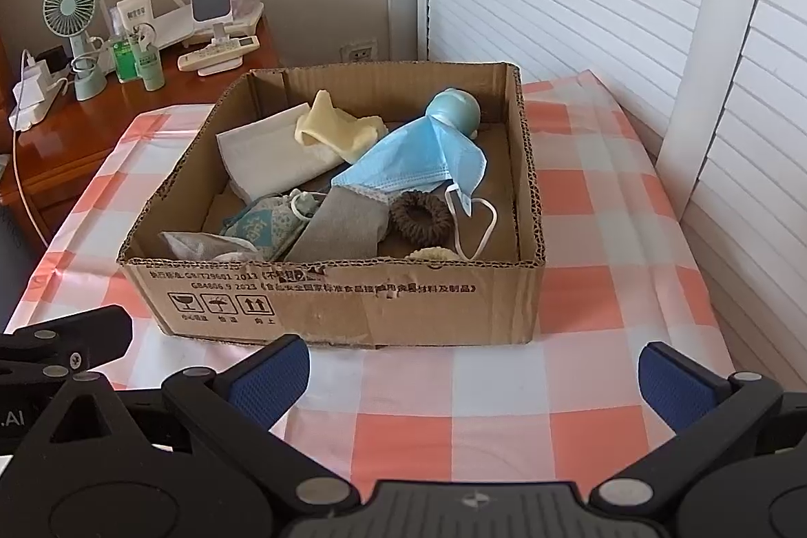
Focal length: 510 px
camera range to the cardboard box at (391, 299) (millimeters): 277
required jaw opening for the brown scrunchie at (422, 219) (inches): 1.6
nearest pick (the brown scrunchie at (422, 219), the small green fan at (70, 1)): brown scrunchie
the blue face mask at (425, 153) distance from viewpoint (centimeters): 39.1
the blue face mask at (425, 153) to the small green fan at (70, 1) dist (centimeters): 70.9
